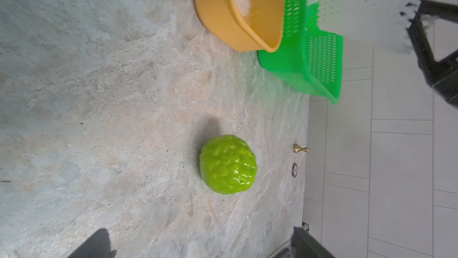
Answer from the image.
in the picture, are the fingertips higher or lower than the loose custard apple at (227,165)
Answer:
Lower.
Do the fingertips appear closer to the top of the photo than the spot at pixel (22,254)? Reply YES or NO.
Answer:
YES.
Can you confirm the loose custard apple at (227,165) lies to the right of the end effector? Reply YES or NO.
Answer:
YES.
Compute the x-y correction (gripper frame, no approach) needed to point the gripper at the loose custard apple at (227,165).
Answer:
Right: 1.2 inches, down: 2.9 inches.
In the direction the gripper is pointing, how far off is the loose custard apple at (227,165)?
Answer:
Around 5.3 inches.
